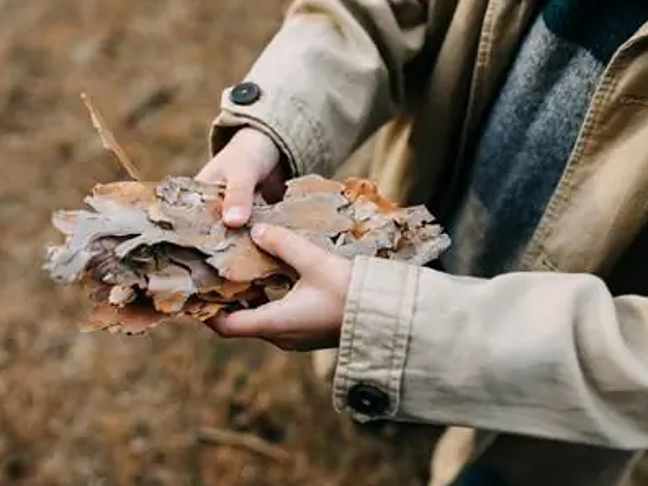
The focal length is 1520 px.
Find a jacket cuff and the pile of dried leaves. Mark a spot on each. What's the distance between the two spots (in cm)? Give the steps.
Jacket cuff: at (375, 339), depth: about 84.7 cm
Pile of dried leaves: at (208, 256), depth: about 90.0 cm
Difference across the image: about 10.5 cm
Depth difference = 90.0 - 84.7 = 5.3 cm
Distance = sqrt(difference across the image^2 + depth difference^2) = sqrt(10.5^2 + 5.3^2) = 11.8 cm
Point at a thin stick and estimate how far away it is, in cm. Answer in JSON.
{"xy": [243, 442], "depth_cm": 134.3}
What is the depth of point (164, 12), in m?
1.76
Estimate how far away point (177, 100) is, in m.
1.66
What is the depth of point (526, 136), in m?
0.98
